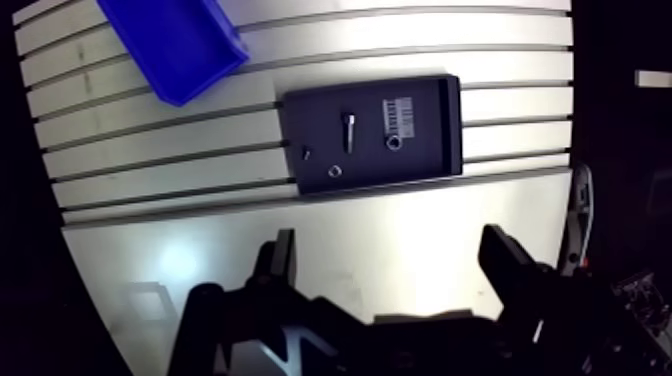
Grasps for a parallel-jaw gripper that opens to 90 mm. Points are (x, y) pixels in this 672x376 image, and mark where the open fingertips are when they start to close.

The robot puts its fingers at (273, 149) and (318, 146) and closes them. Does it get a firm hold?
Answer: Yes

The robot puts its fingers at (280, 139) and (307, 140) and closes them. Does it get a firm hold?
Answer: Yes

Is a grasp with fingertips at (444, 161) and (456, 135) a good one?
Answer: No

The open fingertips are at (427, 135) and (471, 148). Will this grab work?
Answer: Yes

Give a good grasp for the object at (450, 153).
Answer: [[432, 129], [466, 138]]

